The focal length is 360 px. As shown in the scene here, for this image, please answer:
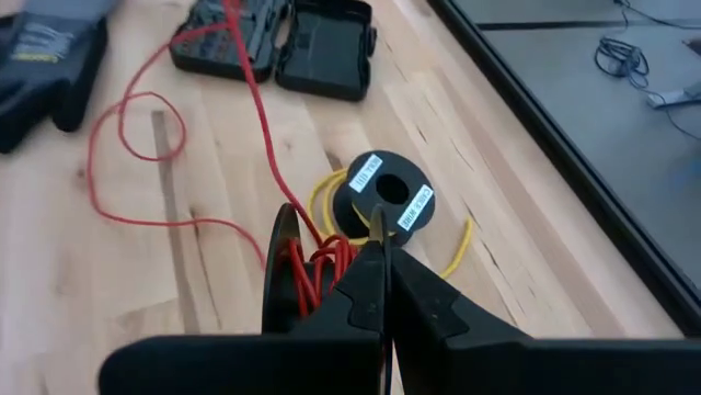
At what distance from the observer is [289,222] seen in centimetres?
13.5

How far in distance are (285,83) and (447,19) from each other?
10.27 inches

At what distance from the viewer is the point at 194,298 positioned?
22.4cm

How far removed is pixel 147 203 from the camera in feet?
0.825

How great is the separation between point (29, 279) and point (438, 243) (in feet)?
0.898

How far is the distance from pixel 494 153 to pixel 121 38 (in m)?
0.377

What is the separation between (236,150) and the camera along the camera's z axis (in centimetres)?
29.1

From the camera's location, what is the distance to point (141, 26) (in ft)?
1.136

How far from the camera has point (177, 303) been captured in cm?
22.1

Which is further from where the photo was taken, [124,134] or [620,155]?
[620,155]

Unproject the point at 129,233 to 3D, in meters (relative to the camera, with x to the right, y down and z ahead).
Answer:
(-0.151, 0.023, 0.238)

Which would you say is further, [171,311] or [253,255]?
[253,255]

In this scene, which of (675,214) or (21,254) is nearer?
(21,254)

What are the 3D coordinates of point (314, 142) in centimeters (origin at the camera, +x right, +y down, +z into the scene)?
(-3.3, -5.1, 31.4)

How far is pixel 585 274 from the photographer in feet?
0.971

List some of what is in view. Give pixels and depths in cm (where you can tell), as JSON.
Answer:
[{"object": "open black case", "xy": [278, 44], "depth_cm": 36.9}, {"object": "yellow cord", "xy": [463, 244]}]

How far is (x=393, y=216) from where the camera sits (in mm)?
237

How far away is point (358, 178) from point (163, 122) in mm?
175
